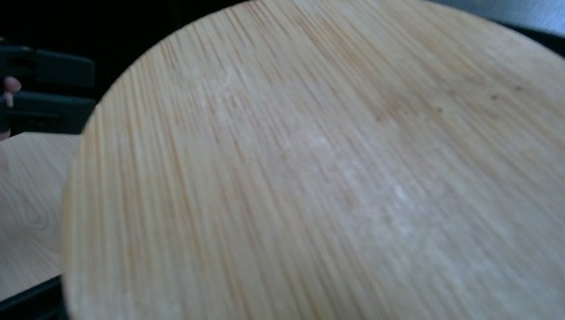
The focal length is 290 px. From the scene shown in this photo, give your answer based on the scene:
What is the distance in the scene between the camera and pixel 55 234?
1.016ft

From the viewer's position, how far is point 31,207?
13.12 inches

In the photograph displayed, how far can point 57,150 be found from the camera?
408 mm

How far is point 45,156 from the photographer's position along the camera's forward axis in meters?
0.40

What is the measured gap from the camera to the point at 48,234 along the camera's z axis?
30.9cm
